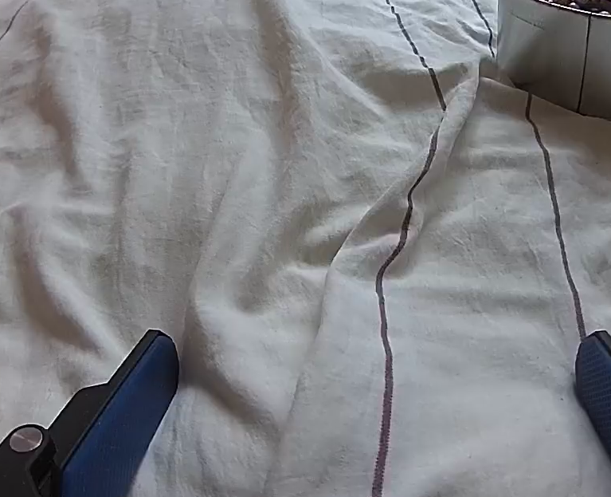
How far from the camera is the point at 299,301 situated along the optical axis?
0.401 feet

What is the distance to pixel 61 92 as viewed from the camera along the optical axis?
0.194m

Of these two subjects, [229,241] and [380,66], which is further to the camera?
[380,66]

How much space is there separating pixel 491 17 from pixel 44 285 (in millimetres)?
247

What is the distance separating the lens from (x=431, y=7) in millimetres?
240

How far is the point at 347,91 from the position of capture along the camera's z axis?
169 mm

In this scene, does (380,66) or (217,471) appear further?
(380,66)

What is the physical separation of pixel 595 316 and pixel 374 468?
0.077m

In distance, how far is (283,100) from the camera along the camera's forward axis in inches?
6.71

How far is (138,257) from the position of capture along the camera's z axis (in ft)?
0.440

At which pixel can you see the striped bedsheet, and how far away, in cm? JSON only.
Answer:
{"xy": [220, 127], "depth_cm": 16.7}

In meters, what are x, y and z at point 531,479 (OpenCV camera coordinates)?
(0.041, 0.045, 0.079)

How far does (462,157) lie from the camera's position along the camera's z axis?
15.9 cm

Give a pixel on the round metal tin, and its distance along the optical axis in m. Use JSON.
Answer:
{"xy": [594, 51], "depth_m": 0.158}

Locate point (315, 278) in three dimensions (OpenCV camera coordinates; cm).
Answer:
(0.3, 0.8, 12.7)

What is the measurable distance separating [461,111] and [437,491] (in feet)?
0.420

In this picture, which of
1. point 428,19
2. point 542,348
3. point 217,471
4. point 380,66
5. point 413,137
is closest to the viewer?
point 217,471

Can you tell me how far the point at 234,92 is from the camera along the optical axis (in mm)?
179

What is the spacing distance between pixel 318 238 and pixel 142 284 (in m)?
0.050
